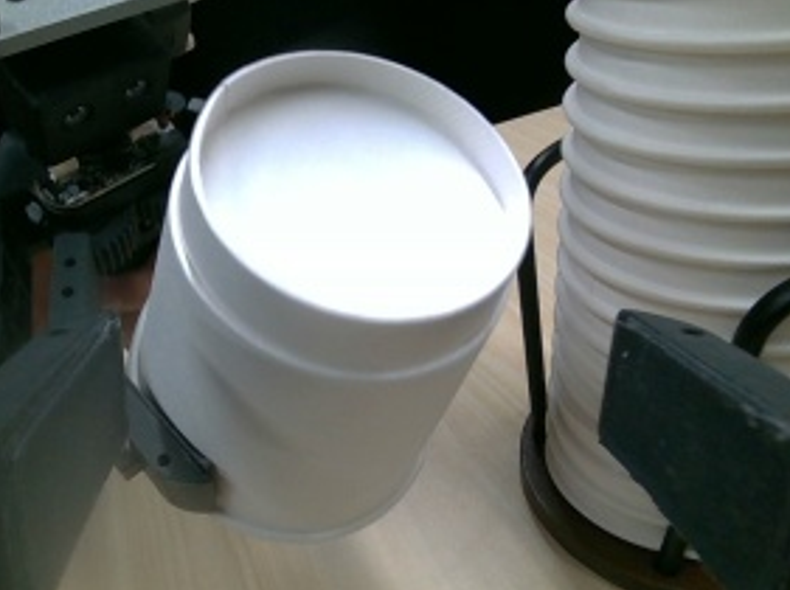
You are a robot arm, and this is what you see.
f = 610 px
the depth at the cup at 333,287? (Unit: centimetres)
9.8
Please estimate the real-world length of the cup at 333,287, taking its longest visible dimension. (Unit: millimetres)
104
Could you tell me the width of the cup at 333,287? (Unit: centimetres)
5.9
